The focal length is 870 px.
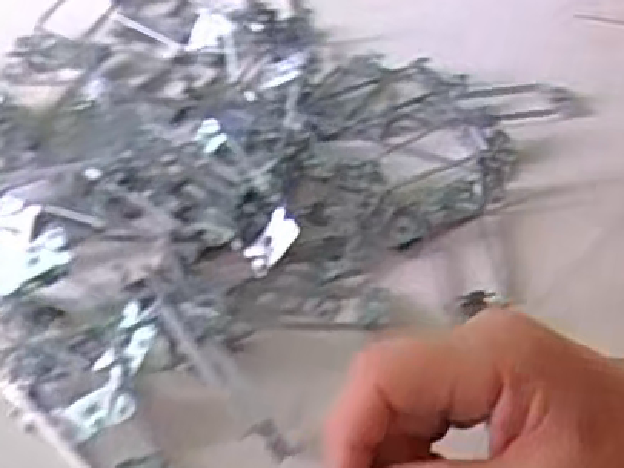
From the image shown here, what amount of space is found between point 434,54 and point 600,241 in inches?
8.55

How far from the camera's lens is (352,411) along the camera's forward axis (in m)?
0.295

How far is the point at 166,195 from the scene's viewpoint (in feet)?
1.565

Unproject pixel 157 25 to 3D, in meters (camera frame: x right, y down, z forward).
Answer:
(-0.108, -0.147, 0.625)

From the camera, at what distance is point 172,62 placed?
1.970 ft

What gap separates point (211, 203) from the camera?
0.504m

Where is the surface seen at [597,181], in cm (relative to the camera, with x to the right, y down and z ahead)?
(17.8, -3.2, 53.1)

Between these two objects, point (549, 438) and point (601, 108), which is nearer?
point (549, 438)

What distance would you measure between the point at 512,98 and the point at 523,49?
3.96 inches

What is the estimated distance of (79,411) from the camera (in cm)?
40.1

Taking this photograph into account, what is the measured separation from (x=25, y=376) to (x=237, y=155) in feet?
0.553

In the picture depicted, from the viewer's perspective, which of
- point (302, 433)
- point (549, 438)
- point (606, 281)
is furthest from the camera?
point (606, 281)

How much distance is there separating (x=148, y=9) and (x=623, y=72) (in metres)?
0.345

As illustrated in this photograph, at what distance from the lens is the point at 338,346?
17.09 inches

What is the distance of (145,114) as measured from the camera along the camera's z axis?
0.552 metres

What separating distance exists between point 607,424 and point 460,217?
0.744 ft

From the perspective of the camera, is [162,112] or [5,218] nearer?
[5,218]

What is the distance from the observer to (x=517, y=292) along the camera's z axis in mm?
474

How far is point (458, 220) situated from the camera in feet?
1.649

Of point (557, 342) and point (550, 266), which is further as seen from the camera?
point (550, 266)

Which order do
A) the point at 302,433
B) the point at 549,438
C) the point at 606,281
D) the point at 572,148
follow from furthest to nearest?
the point at 572,148, the point at 606,281, the point at 302,433, the point at 549,438

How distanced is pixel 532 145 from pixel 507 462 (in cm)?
30.1

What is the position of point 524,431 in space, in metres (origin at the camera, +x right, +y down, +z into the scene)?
(0.071, 0.066, 0.289)
